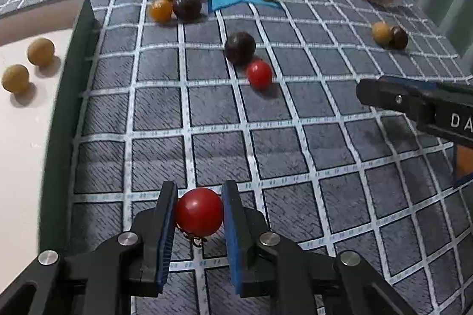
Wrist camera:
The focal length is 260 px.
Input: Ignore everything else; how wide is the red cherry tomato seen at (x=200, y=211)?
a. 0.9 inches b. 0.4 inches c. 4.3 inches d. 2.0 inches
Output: a. 0.9 inches
